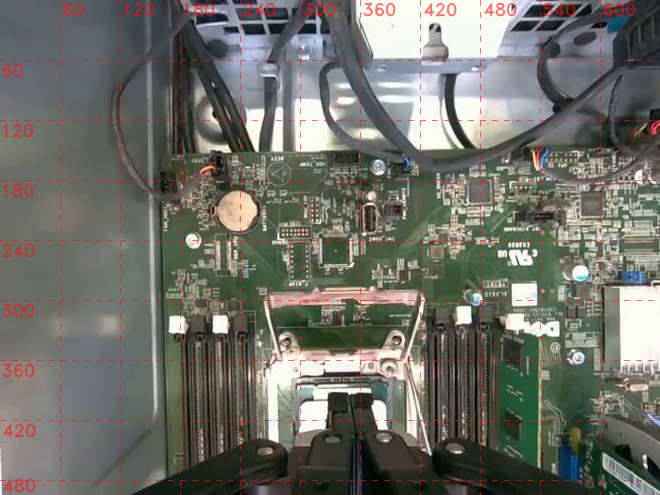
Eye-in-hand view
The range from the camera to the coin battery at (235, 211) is 0.202 meters.
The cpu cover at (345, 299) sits 0.208 meters from the camera.
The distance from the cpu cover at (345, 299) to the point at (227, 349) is 0.064 meters.
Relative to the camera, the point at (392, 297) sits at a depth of 0.206 meters.
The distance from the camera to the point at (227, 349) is 0.204 meters.
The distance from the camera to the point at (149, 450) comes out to 0.193 meters.
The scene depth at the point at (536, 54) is 0.224 meters.
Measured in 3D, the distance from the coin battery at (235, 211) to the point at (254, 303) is 0.047 meters.
